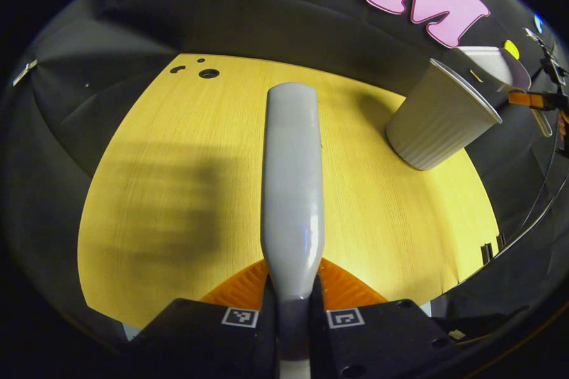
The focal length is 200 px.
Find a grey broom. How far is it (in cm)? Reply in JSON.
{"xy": [293, 175], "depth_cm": 11.0}
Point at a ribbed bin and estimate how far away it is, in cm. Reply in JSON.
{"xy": [439, 121], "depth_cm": 31.8}
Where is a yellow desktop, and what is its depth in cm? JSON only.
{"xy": [168, 188], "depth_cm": 25.7}
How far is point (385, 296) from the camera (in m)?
0.244
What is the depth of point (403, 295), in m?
0.248
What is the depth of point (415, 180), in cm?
41.1
